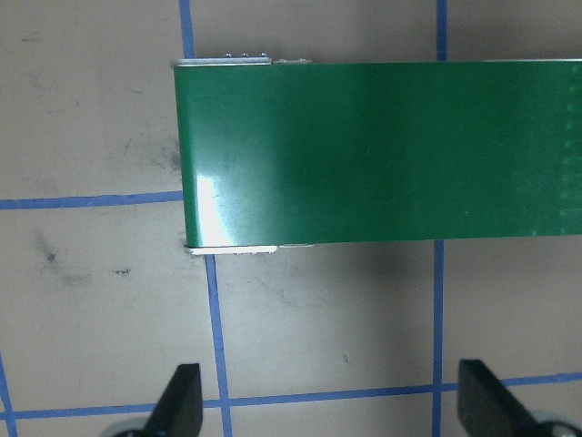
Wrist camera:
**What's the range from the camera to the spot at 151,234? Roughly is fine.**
43cm

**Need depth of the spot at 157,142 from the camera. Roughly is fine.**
42cm

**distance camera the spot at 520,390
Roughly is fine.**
48cm

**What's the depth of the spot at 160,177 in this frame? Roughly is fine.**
42cm

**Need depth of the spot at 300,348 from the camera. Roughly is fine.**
46cm

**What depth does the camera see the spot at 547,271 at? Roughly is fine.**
45cm

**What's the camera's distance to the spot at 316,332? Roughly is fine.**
46cm

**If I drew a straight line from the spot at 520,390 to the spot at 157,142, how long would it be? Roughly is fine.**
48cm

